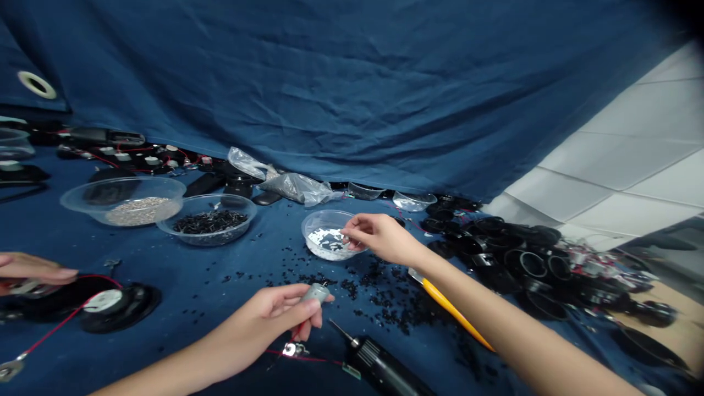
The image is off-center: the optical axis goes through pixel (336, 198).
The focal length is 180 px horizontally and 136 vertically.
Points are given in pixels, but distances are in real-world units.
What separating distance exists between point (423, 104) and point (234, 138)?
507 millimetres

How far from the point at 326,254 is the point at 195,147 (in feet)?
1.77

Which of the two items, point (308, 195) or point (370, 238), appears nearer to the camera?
point (370, 238)

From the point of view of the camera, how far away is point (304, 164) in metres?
0.54

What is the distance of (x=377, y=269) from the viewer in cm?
32.9

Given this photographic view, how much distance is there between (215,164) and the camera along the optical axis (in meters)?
0.54

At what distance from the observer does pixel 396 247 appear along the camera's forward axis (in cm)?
22.0

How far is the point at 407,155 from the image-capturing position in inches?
20.02

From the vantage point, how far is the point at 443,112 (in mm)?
426

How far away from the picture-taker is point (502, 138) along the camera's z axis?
1.505 feet

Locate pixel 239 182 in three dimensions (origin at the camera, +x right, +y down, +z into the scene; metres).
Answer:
(-0.245, -0.053, 0.445)

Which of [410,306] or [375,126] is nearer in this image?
[410,306]

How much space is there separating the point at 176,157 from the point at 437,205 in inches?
32.73

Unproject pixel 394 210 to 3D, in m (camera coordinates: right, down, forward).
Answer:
(0.181, 0.050, 0.546)

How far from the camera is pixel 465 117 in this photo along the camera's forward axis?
0.43 m

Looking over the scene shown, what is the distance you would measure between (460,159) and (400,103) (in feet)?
0.89

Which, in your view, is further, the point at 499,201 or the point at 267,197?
the point at 499,201

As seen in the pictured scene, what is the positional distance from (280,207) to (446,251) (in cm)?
41.7

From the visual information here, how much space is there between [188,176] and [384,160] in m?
0.56

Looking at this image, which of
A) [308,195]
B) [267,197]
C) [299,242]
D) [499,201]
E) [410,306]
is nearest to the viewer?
[410,306]

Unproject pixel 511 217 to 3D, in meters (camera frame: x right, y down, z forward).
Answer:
(0.585, 0.085, 0.586)

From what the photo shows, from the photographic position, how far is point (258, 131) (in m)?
0.49

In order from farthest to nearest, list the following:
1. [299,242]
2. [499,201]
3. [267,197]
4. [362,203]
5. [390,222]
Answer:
[499,201]
[362,203]
[267,197]
[299,242]
[390,222]
